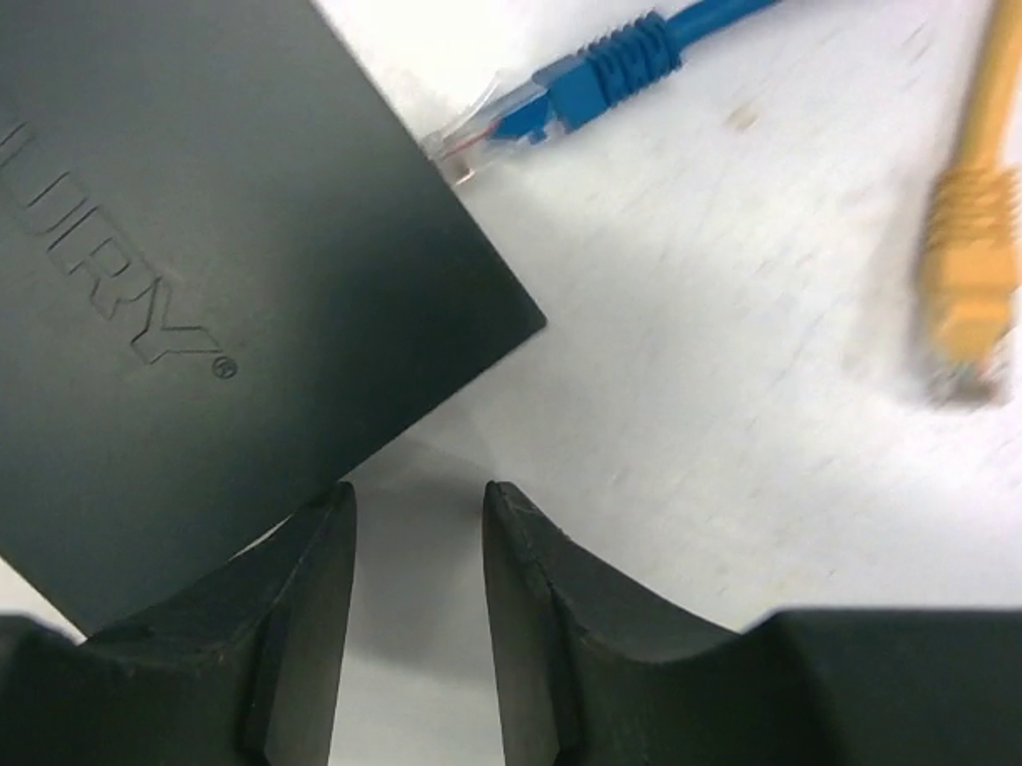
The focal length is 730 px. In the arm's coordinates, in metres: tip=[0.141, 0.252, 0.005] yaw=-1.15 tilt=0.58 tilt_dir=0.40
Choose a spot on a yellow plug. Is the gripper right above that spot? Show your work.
Yellow plug: pixel (968, 276)
Going straight down, the gripper lands at: (415, 489)
Offset right in the picture ≈ 0.099 m
Offset up in the picture ≈ 0.045 m
Picture right, in the arm's axes = (cos(yaw), sin(yaw)) = (cos(-1.15), sin(-1.15)) = (0.408, -0.913)
Picture up, in the arm's axes = (-sin(yaw), cos(yaw)) = (0.913, 0.408)
Move = offset right × picture right + offset up × picture up = 0.099 × (0.408, -0.913) + 0.045 × (0.913, 0.408) = (0.081, -0.072) m
Target = tip + move = (0.141, 0.252) + (0.081, -0.072) = (0.222, 0.180) m
Length of the move = √(0.081² + (-0.072)²) = 0.108 m
Lined up (within 0.02 m)? 0.108 ≥ 0.02, so no
